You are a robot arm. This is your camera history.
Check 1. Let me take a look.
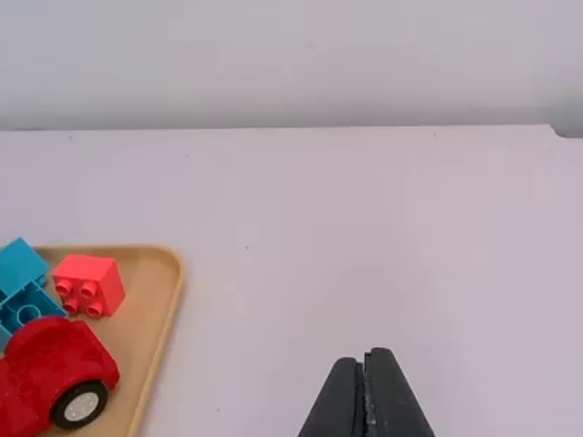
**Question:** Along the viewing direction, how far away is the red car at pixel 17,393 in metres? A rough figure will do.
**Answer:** 0.30 metres

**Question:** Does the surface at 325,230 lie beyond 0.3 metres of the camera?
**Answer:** yes

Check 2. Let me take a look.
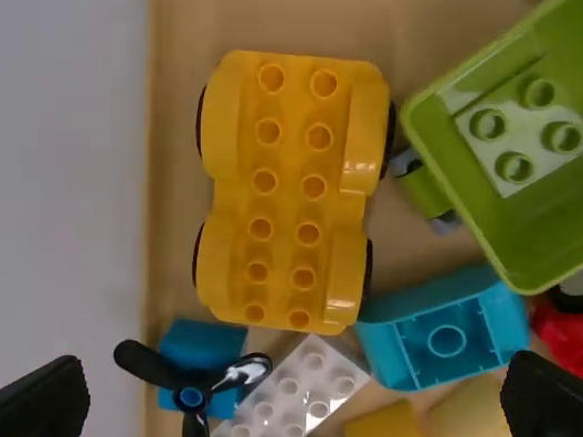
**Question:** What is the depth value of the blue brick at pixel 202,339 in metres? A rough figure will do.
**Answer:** 0.18 metres

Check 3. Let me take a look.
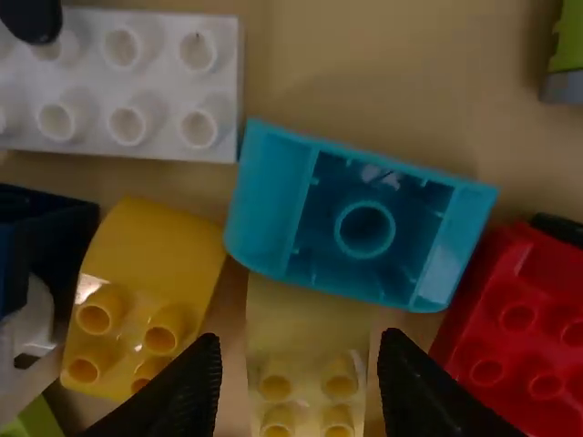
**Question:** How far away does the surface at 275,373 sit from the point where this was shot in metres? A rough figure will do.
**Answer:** 0.08 metres

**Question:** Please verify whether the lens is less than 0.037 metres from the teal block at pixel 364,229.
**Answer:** no

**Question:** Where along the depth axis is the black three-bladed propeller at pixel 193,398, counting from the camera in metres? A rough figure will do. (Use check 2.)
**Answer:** 0.18 metres

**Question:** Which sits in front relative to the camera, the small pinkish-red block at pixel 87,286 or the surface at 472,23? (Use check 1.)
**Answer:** the small pinkish-red block at pixel 87,286

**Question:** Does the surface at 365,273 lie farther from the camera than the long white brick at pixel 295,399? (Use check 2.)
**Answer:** no

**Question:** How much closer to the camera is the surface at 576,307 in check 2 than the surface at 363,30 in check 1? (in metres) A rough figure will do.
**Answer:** 0.37 metres

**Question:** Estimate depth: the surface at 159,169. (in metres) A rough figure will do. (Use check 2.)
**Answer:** 0.17 metres

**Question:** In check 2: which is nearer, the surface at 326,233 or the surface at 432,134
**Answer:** the surface at 432,134

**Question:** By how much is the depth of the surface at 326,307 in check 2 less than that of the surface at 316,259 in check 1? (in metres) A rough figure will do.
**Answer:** 0.26 metres

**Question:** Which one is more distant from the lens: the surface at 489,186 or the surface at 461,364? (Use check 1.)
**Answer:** the surface at 489,186

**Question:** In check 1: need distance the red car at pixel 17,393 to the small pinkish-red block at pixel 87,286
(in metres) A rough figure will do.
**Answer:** 0.07 metres

